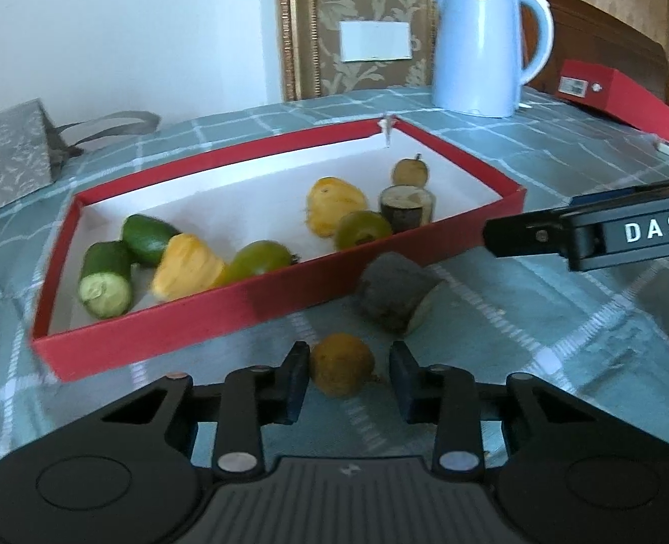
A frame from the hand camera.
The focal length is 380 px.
Operator: If I'm looking through this camera, how far away is the surface at (562, 181)?
Robot: 33.4 cm.
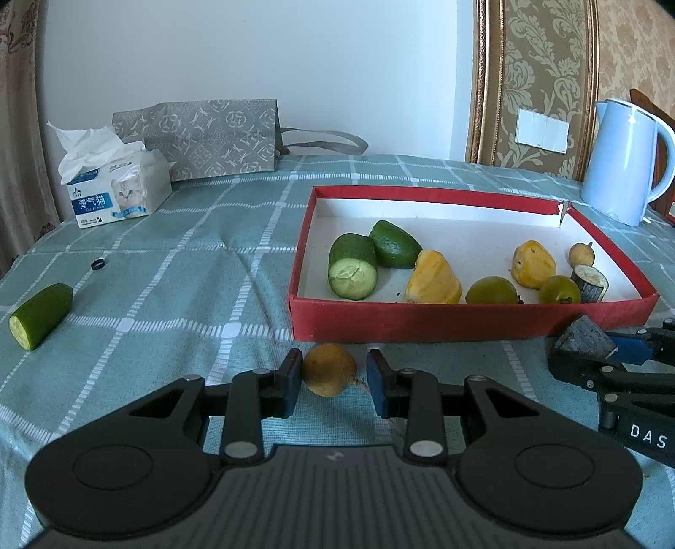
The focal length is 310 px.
Operator: If I'm looking through this camera, how far away is the surface at (420, 422)?
Robot: 7.0 cm.
